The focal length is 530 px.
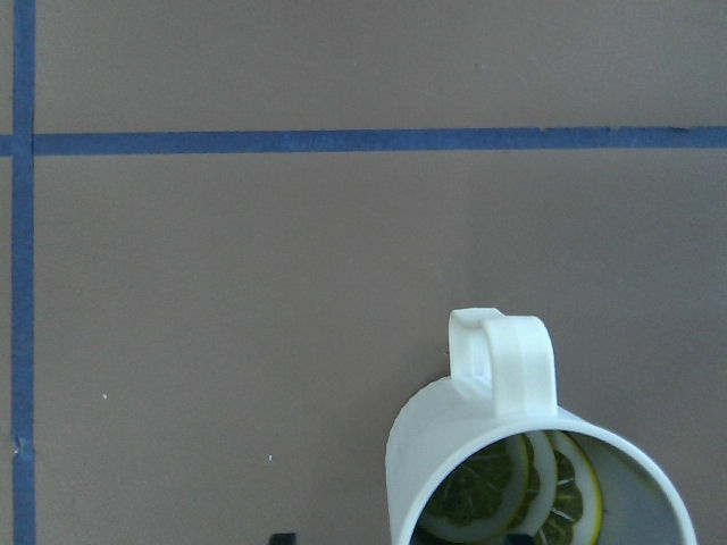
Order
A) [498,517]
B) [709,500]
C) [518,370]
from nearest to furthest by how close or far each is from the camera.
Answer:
1. [518,370]
2. [498,517]
3. [709,500]

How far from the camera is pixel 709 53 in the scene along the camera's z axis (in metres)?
0.24

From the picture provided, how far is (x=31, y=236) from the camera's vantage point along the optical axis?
23.7 cm

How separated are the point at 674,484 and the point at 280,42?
0.883ft

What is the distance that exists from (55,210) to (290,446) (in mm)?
150

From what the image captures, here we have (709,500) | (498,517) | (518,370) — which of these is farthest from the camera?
(709,500)

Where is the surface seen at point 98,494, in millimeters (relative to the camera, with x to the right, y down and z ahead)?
(-119, 98, 236)

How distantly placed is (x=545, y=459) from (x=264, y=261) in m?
0.15

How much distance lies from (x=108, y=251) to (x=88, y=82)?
0.253ft

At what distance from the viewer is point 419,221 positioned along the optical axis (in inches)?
9.41

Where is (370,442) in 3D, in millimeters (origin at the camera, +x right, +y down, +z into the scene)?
(3, 75, 238)

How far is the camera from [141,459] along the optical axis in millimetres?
236

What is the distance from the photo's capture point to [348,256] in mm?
239

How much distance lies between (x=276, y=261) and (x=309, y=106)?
0.236 ft

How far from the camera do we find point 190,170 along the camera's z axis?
23.8cm

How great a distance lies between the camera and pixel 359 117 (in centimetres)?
23.9

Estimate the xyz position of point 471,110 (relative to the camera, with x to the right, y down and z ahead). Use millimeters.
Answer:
(49, -75, 240)

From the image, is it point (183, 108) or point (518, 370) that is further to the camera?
point (183, 108)

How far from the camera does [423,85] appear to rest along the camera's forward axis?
0.24 metres

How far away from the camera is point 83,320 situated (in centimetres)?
23.7

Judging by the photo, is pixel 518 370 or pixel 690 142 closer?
pixel 518 370

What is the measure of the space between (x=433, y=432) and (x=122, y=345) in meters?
0.14

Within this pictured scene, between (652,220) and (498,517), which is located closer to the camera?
(498,517)
